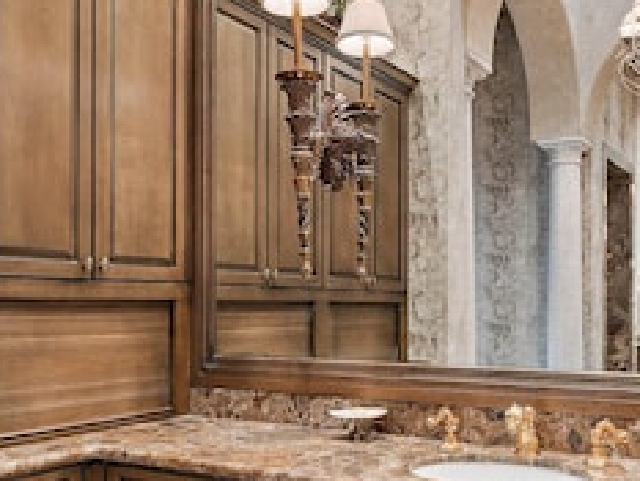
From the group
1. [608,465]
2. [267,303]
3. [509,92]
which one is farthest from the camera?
[267,303]

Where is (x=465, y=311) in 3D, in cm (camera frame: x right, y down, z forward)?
(43, 21, 230)

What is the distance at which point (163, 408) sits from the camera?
2758 mm

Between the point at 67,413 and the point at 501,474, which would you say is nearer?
the point at 501,474

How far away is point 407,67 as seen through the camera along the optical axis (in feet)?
8.37

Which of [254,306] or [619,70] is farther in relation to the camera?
[254,306]

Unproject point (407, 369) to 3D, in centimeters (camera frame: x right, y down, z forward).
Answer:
(27, 40, 238)

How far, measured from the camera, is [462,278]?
232cm

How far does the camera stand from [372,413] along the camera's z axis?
2.26 m

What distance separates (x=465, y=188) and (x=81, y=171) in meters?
1.15

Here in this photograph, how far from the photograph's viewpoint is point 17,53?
2280 millimetres

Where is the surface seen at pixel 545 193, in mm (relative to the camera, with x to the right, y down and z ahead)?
(642, -127, 2240)

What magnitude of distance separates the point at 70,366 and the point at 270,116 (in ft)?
3.49

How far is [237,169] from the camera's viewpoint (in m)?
2.80

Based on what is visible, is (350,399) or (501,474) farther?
(350,399)

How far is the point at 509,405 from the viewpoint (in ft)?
7.05

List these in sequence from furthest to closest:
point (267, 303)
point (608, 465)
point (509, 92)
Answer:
point (267, 303), point (509, 92), point (608, 465)

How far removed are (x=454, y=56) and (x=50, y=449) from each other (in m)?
1.64

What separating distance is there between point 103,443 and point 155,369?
0.51 m

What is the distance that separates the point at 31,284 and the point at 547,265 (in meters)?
1.45

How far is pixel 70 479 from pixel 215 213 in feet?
3.37

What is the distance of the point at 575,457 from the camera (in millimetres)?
1998

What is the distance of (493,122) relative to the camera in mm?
2362
